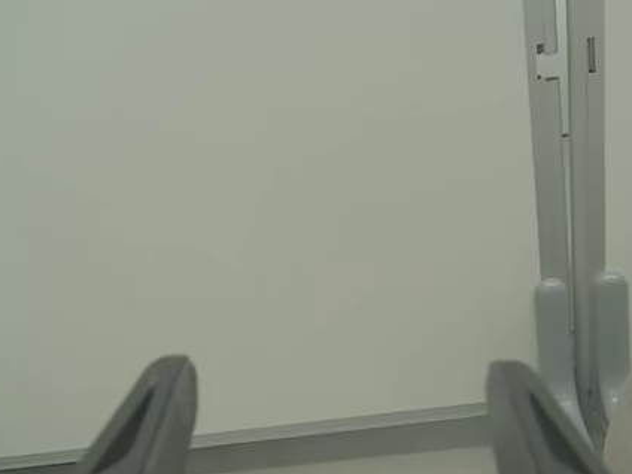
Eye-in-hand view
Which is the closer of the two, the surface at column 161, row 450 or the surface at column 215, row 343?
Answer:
the surface at column 161, row 450
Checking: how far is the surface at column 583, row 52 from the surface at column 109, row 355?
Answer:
about 26.2 in
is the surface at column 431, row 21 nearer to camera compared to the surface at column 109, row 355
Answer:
yes
